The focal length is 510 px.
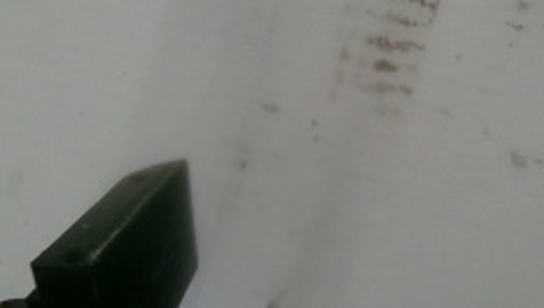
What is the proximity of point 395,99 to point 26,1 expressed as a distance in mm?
199

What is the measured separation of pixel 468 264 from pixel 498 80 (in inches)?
3.64

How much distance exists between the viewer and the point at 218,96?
0.265 m

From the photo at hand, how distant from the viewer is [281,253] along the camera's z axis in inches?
10.22

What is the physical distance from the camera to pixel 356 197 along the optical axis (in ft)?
0.827

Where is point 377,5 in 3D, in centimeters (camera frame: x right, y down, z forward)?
(5.2, -7.3, 24.9)

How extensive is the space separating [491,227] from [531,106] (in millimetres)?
63

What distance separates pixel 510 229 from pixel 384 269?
0.215 ft

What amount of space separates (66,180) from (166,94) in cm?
7.2

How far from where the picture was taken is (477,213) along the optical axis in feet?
0.790

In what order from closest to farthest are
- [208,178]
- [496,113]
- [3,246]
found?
[496,113] < [208,178] < [3,246]

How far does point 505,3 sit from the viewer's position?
23.7 cm

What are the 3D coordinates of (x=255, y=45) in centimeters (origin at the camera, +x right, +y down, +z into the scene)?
(-0.7, -5.4, 26.0)

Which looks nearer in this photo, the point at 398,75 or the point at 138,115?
the point at 398,75

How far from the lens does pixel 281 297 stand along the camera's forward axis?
10.24 inches

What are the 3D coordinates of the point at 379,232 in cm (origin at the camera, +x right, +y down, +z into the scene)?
(5.4, 3.9, 25.0)

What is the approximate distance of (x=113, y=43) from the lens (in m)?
0.275

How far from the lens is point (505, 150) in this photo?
0.238m

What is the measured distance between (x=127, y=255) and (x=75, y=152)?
0.217 meters

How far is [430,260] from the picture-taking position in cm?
24.5

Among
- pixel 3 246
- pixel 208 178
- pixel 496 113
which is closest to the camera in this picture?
pixel 496 113

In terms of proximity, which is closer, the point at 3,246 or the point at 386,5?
the point at 386,5
